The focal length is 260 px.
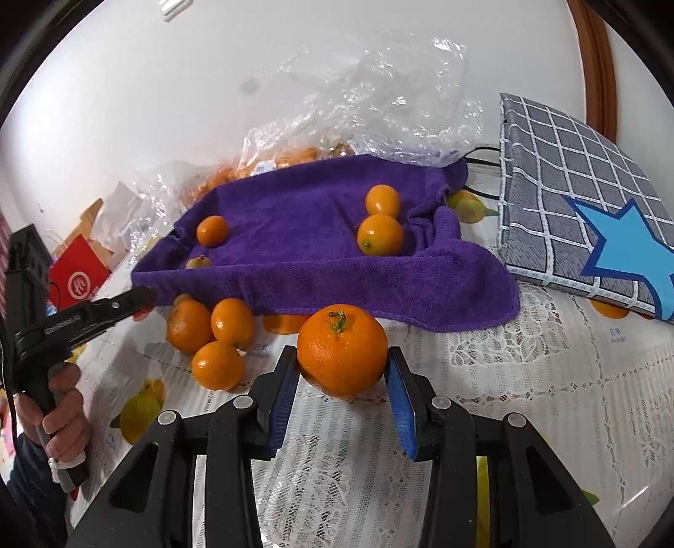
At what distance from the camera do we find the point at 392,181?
0.28 metres

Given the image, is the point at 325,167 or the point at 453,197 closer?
the point at 453,197

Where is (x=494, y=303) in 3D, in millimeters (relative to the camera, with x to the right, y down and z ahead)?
(91, 10, 136)

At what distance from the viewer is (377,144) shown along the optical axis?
0.30 metres

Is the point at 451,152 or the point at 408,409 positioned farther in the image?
the point at 451,152

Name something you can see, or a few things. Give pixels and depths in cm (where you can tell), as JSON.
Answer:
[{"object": "large orange", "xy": [341, 350], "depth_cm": 9.9}, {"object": "grey checked notebook", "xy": [560, 190]}]

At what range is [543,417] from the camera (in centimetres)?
9.0

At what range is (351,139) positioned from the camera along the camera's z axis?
13.12 inches

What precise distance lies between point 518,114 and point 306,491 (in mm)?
421

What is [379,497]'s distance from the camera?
89 millimetres

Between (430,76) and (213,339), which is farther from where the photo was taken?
(430,76)

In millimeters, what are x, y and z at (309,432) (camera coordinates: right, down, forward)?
(-17, 76, 121)

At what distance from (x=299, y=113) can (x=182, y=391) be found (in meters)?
0.45

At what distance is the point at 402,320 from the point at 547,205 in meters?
0.18

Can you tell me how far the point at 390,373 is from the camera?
0.10m

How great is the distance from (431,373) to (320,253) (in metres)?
0.13

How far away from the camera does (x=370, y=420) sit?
0.12m

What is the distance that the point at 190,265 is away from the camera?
0.717 ft
